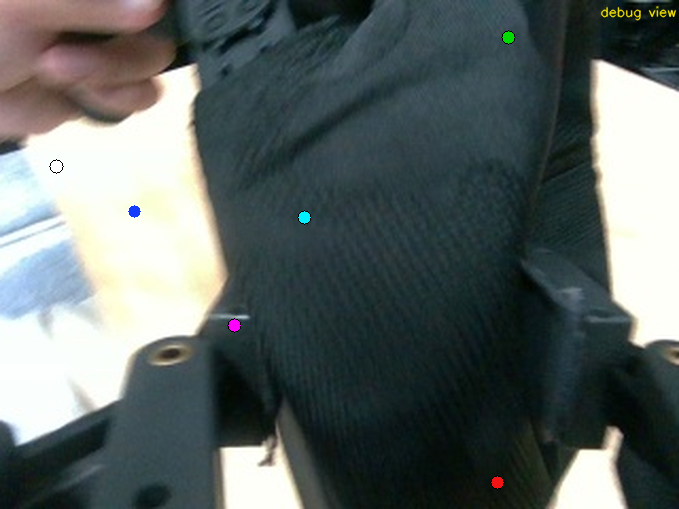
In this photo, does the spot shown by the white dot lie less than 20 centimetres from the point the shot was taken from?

no

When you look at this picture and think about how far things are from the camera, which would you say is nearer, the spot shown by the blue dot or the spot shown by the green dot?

the spot shown by the green dot

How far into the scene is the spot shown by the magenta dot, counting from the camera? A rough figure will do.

approximately 8 centimetres

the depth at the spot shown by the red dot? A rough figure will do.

approximately 8 centimetres

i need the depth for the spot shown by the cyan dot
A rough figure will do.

approximately 8 centimetres

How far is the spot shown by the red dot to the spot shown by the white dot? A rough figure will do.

approximately 47 centimetres

